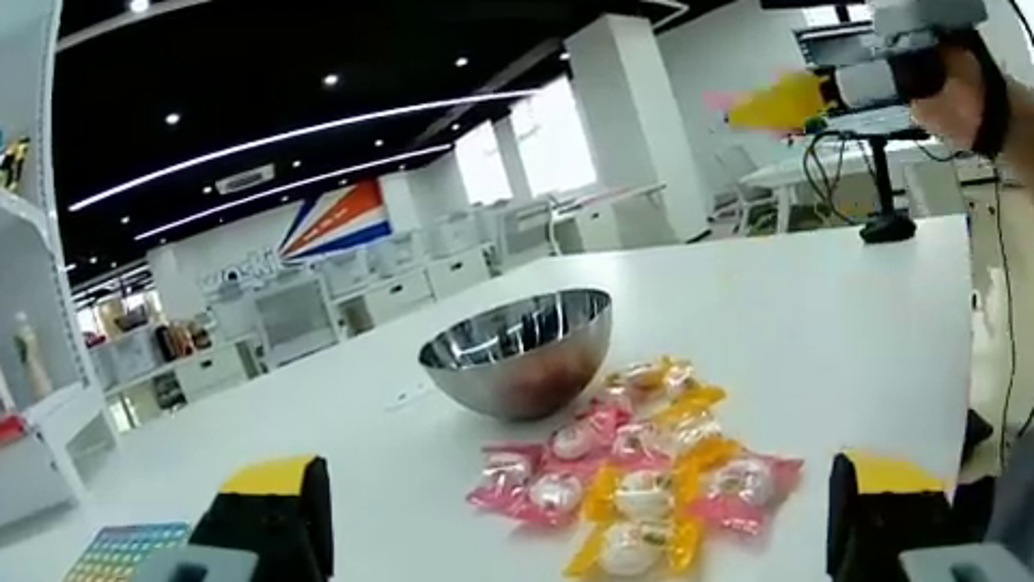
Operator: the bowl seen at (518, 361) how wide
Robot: approximately 16.1 cm
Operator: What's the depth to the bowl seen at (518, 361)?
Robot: approximately 35.4 cm
